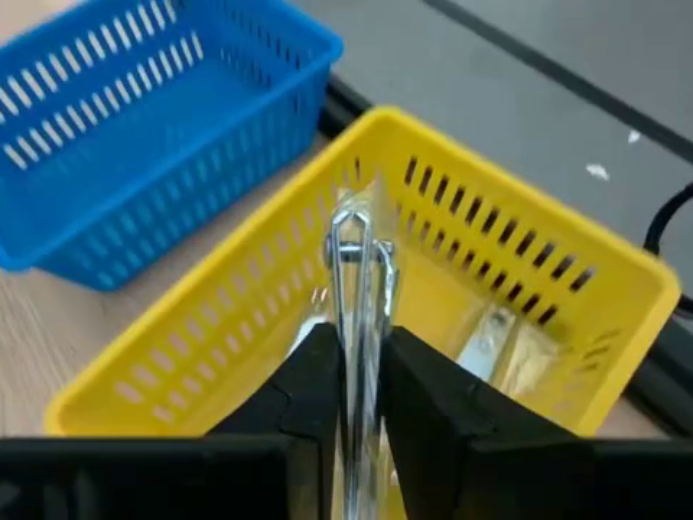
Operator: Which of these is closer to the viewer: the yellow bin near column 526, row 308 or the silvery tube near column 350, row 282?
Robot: The silvery tube
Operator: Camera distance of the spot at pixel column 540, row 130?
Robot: 1.258 metres
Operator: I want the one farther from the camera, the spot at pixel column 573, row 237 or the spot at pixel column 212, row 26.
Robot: The spot at pixel column 212, row 26
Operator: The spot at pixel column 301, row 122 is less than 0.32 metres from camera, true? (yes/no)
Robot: Yes
